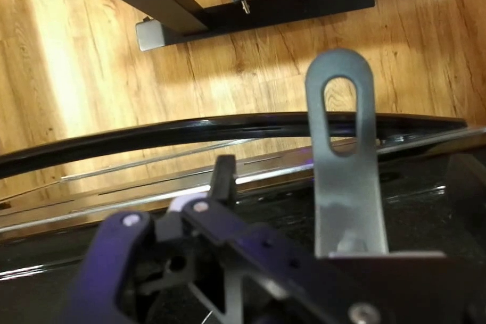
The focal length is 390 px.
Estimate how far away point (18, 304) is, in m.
0.294
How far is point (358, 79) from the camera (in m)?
0.167
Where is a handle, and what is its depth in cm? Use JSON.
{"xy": [348, 196], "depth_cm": 17.0}
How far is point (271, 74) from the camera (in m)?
1.181
